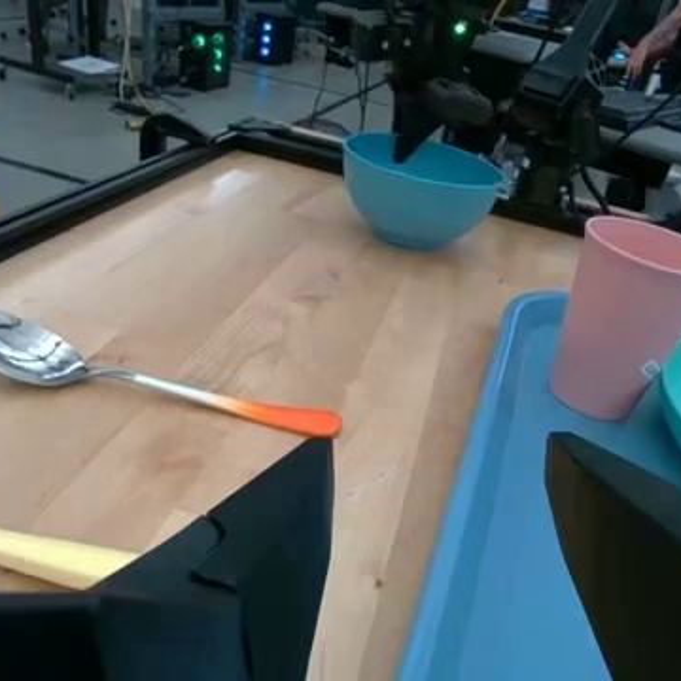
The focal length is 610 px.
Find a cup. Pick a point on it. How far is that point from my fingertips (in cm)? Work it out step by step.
Where the fingertips would meet: at (434, 453), depth ~ 11.0 cm
Cup: at (651, 275), depth ~ 32.1 cm
Forward = object depth - fingertip depth = 32.1 - 11.0 = 21.1 cm
Right of the fingertips ~ 13.4 cm
Down from the fingertips ~ -5.7 cm
Total distance = sqrt(forward**2 + right**2 + down**2) = sqrt(21.1**2 + 13.4**2 + (-5.7)**2) = 25.6 cm
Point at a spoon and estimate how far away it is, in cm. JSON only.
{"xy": [21, 349], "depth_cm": 31.1}
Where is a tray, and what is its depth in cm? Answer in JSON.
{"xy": [500, 627], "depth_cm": 24.6}
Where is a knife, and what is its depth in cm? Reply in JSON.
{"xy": [72, 564], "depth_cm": 22.9}
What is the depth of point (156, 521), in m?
0.262
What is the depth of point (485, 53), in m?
1.117
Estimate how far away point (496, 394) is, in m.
0.370
